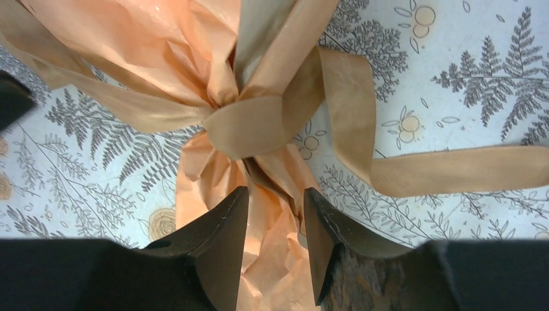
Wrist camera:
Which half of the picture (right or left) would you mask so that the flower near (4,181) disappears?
Left.
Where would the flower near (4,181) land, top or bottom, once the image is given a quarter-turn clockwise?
Top.
